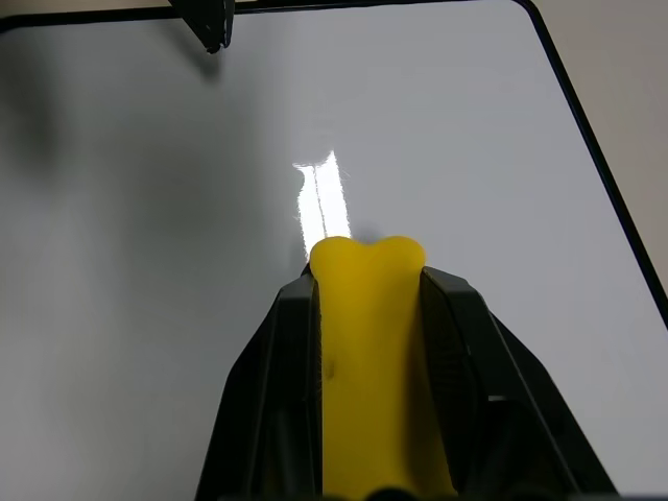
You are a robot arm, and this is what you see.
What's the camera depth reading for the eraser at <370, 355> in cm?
8.9 cm

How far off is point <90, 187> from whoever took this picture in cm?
12.0 cm

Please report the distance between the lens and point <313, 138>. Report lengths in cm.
13.6 cm

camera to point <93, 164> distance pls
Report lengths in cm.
12.3 cm

